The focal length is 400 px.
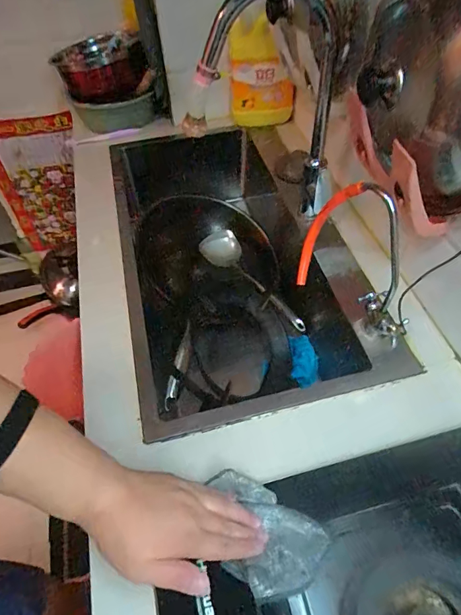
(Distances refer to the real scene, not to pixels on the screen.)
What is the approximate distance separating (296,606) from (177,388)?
1.163 ft

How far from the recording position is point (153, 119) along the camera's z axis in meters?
1.07

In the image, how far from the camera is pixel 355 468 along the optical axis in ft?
1.65

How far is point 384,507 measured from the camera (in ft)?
1.56

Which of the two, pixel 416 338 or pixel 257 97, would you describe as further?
pixel 257 97

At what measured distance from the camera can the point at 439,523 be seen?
0.46 m

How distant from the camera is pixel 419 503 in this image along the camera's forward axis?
1.560ft

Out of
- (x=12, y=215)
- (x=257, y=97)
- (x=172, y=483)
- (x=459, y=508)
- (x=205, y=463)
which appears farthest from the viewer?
(x=12, y=215)

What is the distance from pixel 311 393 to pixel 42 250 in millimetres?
1473

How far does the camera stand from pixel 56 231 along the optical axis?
1.62m

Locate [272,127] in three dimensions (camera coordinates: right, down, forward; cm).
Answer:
(10.8, -46.5, 104.3)

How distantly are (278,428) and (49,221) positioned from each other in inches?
54.37

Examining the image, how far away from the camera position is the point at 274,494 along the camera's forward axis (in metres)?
0.48

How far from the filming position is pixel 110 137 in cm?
105.4

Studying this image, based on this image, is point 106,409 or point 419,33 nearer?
point 419,33

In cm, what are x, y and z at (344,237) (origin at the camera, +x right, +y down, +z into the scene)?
(22.5, -13.9, 79.7)

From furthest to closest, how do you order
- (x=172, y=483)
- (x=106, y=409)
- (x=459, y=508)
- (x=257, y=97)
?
(x=257, y=97) → (x=106, y=409) → (x=459, y=508) → (x=172, y=483)

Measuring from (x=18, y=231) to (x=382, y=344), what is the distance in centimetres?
153.8

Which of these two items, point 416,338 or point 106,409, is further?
point 106,409

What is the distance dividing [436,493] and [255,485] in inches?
8.52

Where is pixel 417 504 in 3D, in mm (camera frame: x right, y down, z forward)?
(220, 232, 475)

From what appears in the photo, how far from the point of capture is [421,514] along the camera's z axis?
468 mm

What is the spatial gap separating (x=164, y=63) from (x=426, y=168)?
2.092ft
